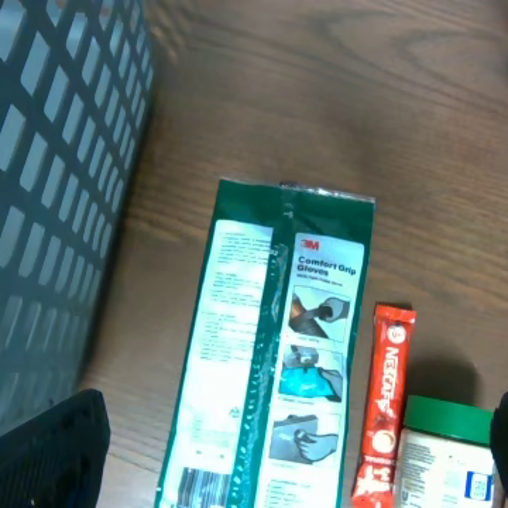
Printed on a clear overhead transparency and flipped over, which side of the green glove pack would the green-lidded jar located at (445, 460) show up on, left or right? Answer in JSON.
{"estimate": "left"}
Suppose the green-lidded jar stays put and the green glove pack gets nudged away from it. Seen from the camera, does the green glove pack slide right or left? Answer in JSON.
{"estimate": "left"}
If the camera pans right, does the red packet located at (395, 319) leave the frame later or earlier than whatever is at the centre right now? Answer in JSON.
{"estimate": "later"}
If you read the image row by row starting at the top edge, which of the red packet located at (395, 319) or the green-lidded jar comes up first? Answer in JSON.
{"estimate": "the red packet"}
